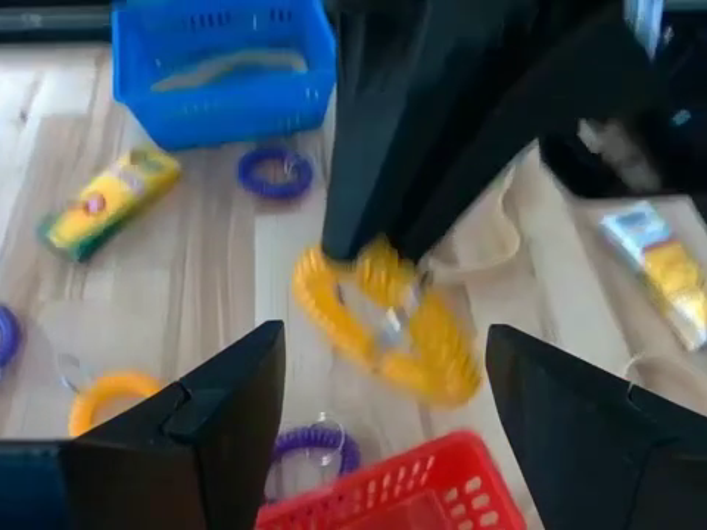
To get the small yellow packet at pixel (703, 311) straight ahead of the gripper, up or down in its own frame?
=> In the gripper frame, the vertical direction toward the small yellow packet at pixel (703, 311) is down.
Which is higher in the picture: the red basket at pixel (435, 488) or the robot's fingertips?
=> In the picture, the robot's fingertips appear higher than the red basket at pixel (435, 488).
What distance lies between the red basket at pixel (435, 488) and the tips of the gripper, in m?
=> The red basket at pixel (435, 488) is 0.157 meters away.
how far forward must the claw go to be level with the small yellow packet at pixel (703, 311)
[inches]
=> It's 6.0 inches.
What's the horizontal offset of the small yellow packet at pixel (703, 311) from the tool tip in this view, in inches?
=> About 7.8 inches to the right, I think.
